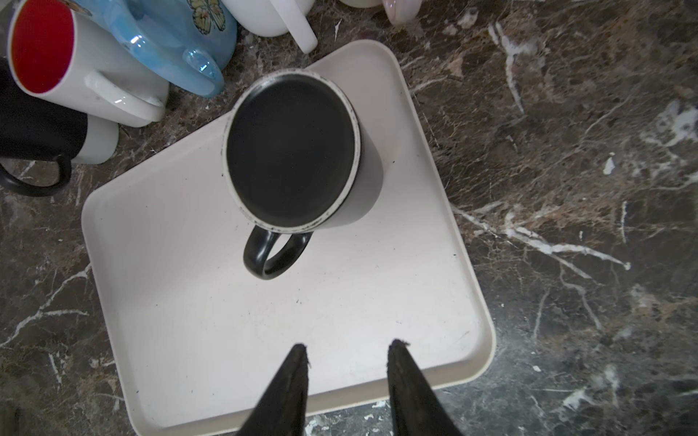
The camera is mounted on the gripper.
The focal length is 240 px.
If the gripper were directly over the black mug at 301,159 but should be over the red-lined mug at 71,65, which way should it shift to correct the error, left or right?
left
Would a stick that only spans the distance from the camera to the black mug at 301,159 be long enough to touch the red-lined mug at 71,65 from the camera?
no
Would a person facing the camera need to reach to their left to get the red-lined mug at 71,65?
no
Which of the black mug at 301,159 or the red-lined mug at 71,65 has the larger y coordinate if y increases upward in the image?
the red-lined mug
